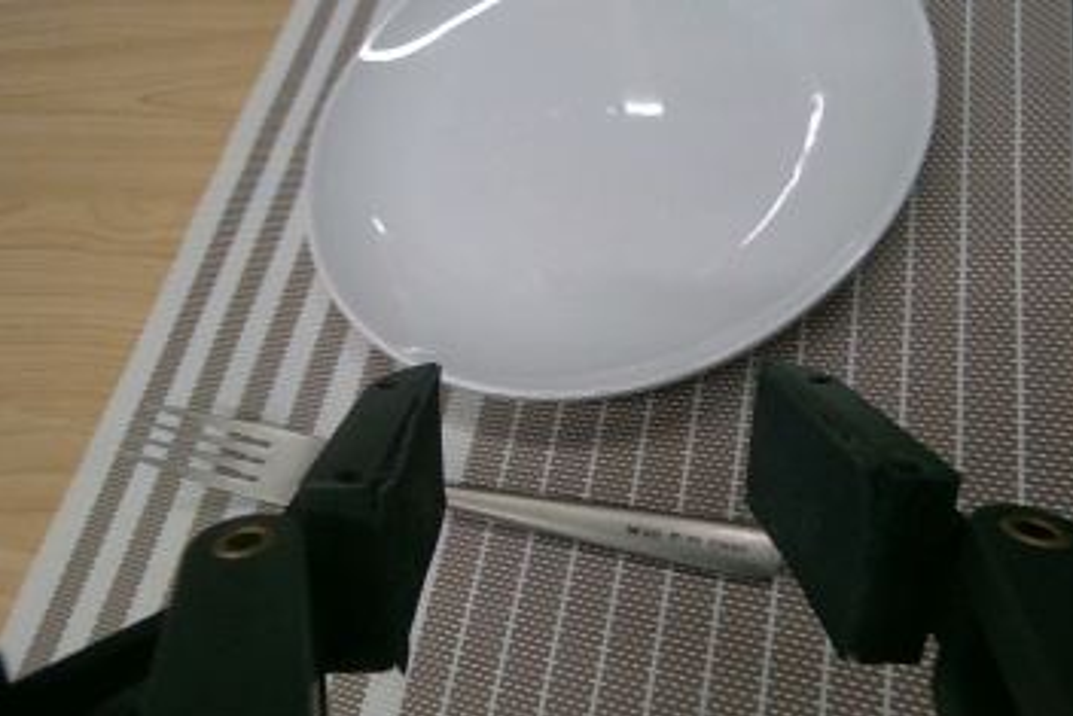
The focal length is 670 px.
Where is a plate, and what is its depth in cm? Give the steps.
Location: (617, 184)
Edges: (309, 199), (903, 199)
Apparent size = 903 - 309 = 594 px
Actual size ≈ 18.5 cm
Distance = focal length * actual size / apparent size = 670 * 18.5 / 594 = 20.9 cm
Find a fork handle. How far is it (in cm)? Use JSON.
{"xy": [617, 531], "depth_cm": 17.4}
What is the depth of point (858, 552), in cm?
7.3
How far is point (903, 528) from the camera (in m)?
0.069
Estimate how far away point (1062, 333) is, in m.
0.164
